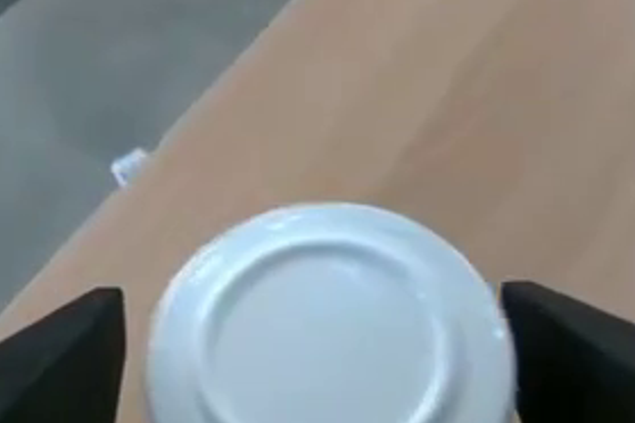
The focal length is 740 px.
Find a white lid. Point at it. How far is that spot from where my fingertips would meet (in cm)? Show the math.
Where the fingertips would meet: pixel (305, 317), depth ≈ 11.0 cm
White lid: pixel (331, 355), depth ≈ 8.6 cm
Ahead = object depth − fingertip depth = 8.6 − 11.0 = -2.4 cm
Right of the fingertips ≈ 0.1 cm
Down from the fingertips ≈ 0.1 cm
Total distance = √(ahead² + right² + down²) = √((-2.4)² + 0.1² + 0.1²) = 2.4 cm
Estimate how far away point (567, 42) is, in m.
0.259
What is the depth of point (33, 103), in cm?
181.1
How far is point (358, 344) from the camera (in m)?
0.087
